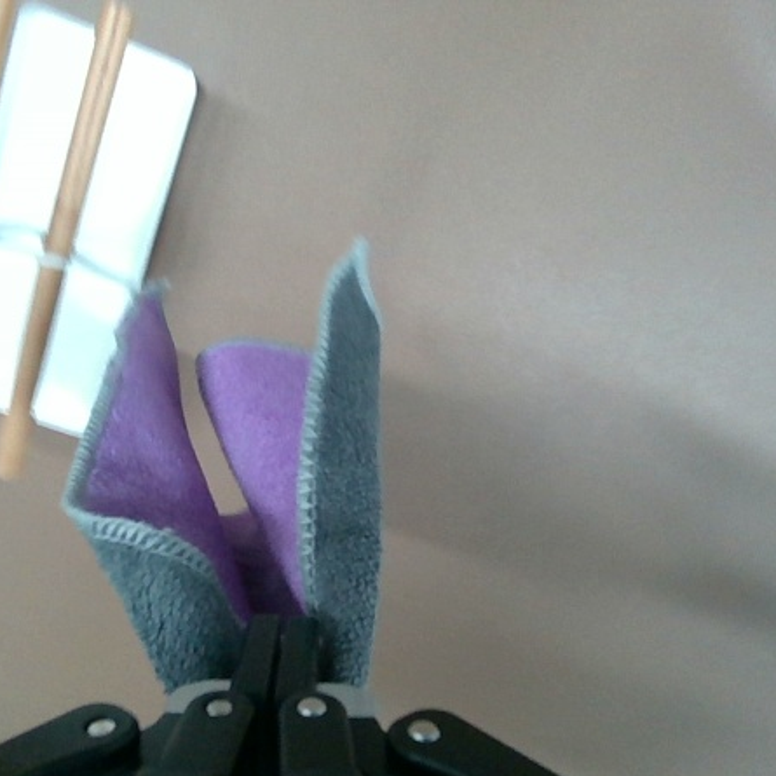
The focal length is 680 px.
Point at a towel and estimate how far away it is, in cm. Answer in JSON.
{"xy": [192, 571], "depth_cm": 15.1}
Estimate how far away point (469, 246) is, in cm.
44.3
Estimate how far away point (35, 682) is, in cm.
51.4
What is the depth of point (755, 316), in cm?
46.6
